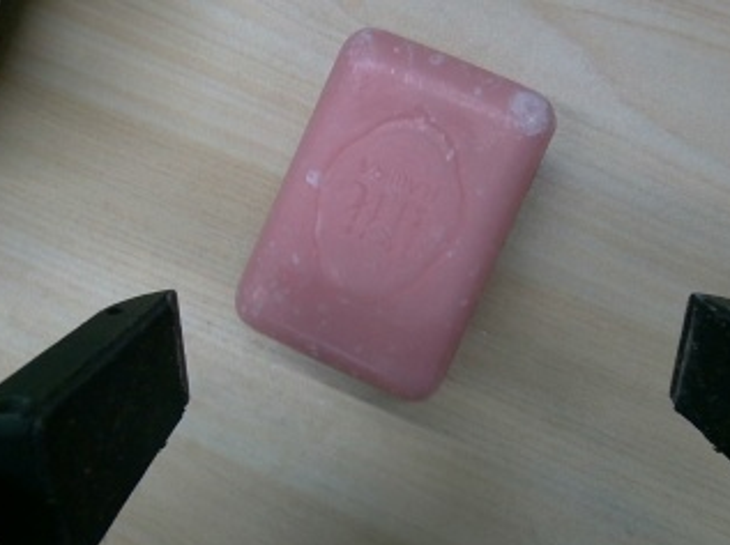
After mirroring the image left-to-right, would the soap at (394, 212) sit to the left or right of the worktop at (641, 173)?
=> Right
Which image half, right or left, should the arm drop a lid in so it is on the other side from the worktop at (641, 173)?
=> Left
